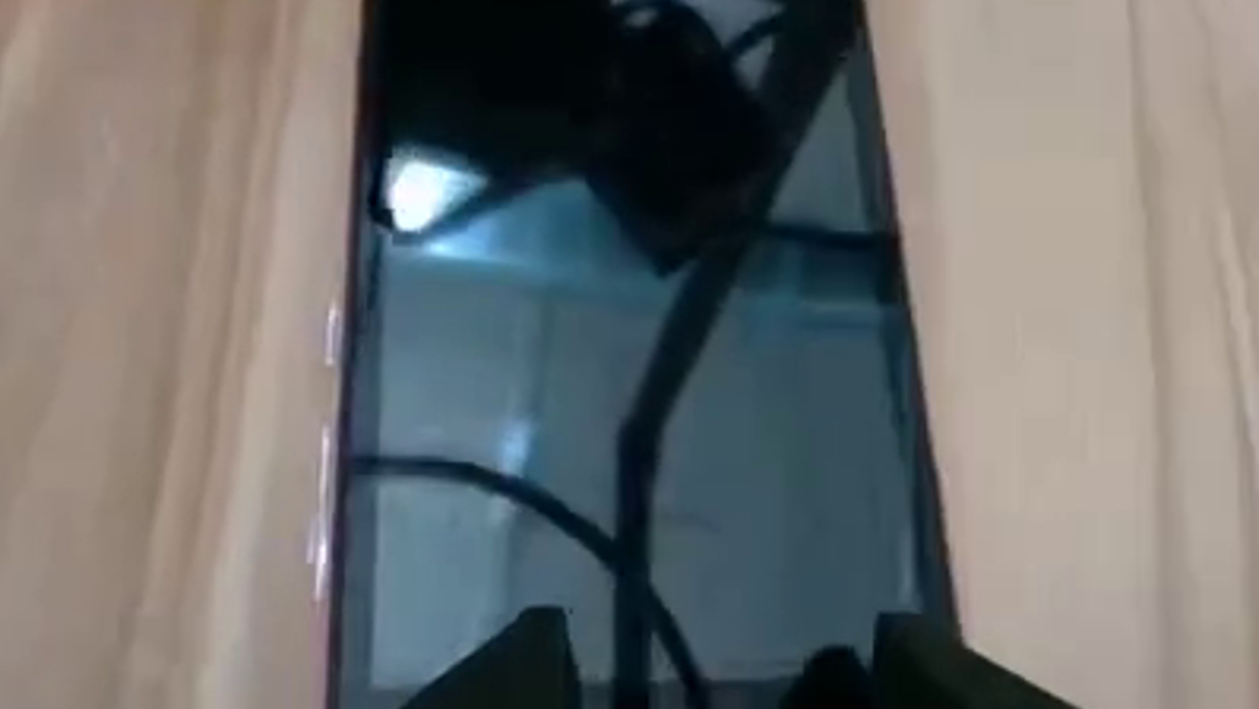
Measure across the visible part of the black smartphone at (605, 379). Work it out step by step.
Physical span ≈ 7.3 cm
Edges: (349, 379), (918, 379)
Apparent span = 918 − 349 = 569 px
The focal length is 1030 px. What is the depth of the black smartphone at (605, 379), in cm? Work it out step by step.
Distance from the camera = focal length × physical span ÷ apparent span = 1030 × 7.3 ÷ 569 = 13.2 cm
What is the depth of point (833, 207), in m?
0.141
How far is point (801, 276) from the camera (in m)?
0.136
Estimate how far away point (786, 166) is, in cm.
14.2
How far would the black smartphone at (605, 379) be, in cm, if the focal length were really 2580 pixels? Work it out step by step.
Distance from the camera = focal length × physical span ÷ apparent span = 2580 × 7.3 ÷ 569 = 33.1 cm
